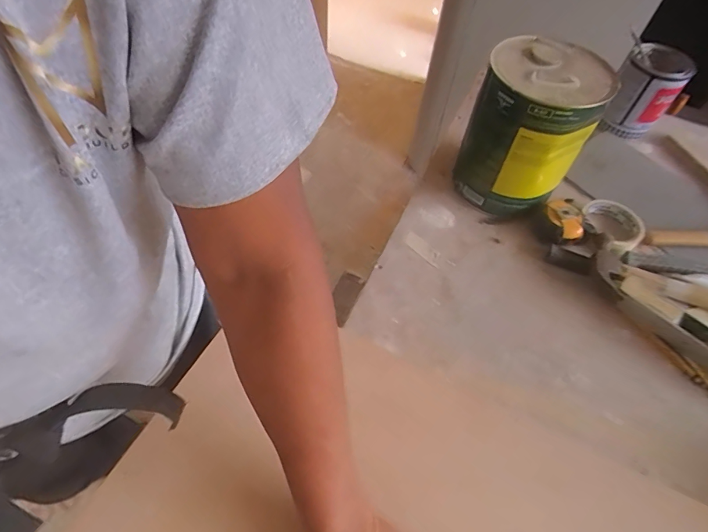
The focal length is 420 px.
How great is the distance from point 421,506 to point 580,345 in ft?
0.954

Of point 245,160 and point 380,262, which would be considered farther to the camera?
point 380,262

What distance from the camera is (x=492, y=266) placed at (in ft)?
2.024

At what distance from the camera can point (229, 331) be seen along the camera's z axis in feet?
0.993

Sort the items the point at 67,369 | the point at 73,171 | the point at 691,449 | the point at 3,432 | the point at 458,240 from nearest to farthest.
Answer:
1. the point at 73,171
2. the point at 67,369
3. the point at 3,432
4. the point at 691,449
5. the point at 458,240

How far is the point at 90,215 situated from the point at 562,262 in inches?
23.65

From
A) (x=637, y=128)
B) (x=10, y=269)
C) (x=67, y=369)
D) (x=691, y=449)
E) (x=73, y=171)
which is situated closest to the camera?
(x=73, y=171)

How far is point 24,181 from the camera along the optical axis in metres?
0.179

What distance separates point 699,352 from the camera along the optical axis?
1.700 feet

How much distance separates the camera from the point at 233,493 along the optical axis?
417 millimetres

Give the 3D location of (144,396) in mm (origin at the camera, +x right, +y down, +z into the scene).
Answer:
(-174, 108, 345)

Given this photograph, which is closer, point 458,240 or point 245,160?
point 245,160

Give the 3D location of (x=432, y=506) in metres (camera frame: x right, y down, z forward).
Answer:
(0.080, 0.245, 0.424)

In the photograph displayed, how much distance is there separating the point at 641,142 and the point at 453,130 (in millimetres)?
351

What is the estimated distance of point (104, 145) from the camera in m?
0.198

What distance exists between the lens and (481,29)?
0.964 metres

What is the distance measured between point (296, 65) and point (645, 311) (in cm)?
55.1

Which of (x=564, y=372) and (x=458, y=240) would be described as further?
(x=458, y=240)

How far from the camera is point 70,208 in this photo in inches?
7.95

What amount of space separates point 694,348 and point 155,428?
2.098 ft

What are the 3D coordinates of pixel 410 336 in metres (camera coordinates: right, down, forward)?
(0.072, 0.090, 0.536)

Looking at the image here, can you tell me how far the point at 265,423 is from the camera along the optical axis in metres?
0.328

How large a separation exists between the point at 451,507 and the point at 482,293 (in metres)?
0.276
